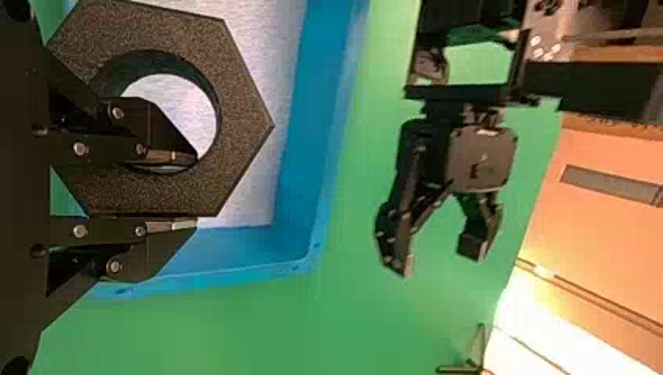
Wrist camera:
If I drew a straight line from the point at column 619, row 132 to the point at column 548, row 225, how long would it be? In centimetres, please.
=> approximately 70.5 cm
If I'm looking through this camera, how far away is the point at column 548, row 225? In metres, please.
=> approximately 2.218 m
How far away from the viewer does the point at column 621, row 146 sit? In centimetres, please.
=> approximately 203.9 cm
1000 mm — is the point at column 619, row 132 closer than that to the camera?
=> no
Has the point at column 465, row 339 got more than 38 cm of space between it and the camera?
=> yes
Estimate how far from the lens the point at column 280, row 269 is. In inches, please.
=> approximately 14.9 in
